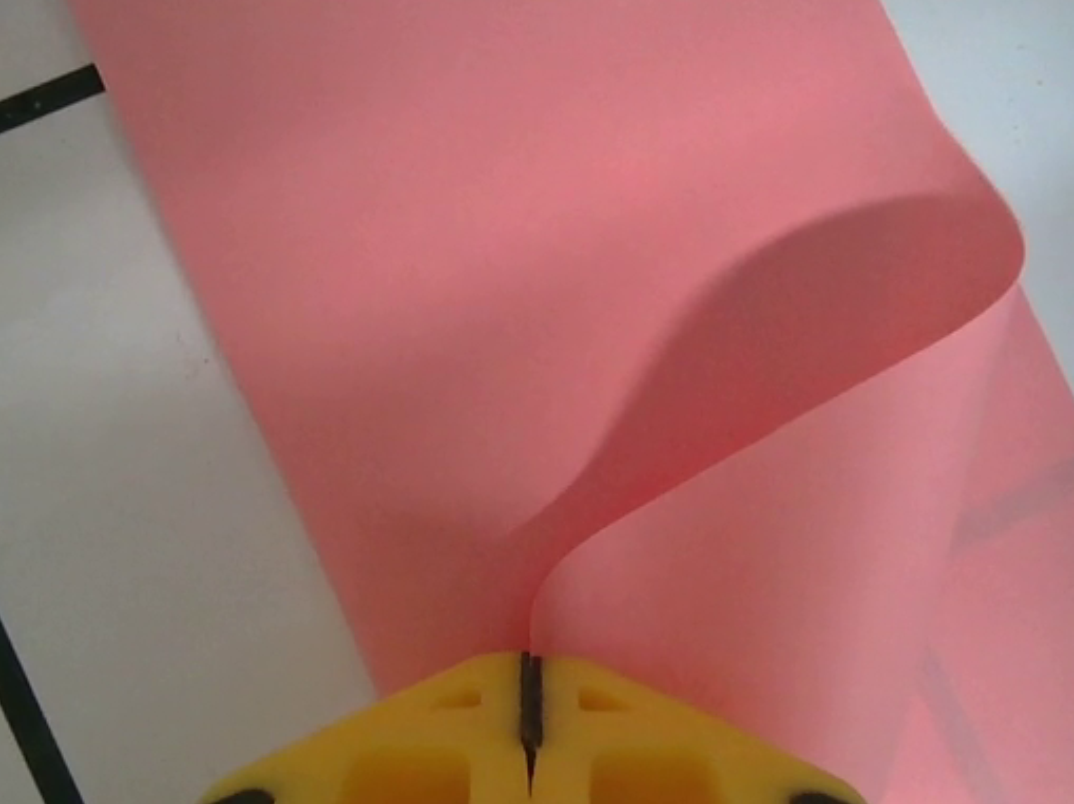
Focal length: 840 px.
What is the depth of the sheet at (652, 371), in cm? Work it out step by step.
Actual size ≈ 10.2 cm
Edges: (305, 520), (1013, 218)
Apparent size = √((1013 - 305)² + (520 - 218)²) = 770 px
Depth = focal length × actual size / apparent size = 840 × 10.2 / 770 = 11.1 cm
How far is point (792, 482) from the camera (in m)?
0.10
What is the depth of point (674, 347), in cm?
10.7
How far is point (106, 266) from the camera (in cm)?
10.2
